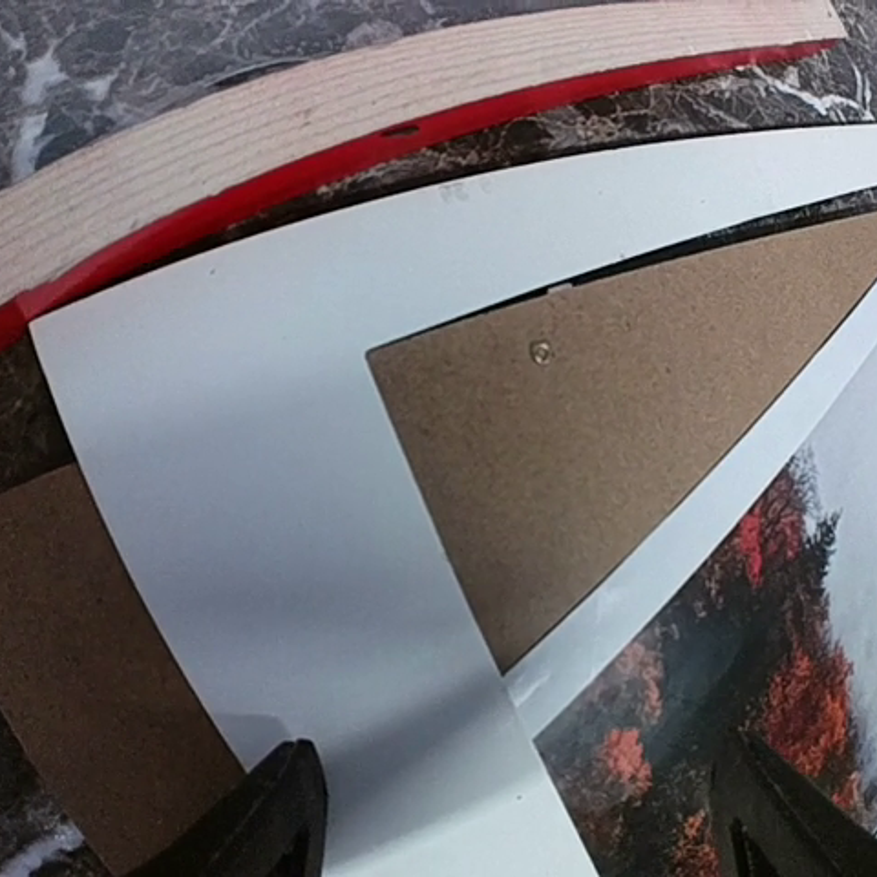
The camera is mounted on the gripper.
- sideways and vertical correction to aim the gripper at the brown backing board at <105, 713>?
a. right: 6.7 centimetres, up: 1.4 centimetres
b. left: 6.7 centimetres, up: 1.4 centimetres
- b
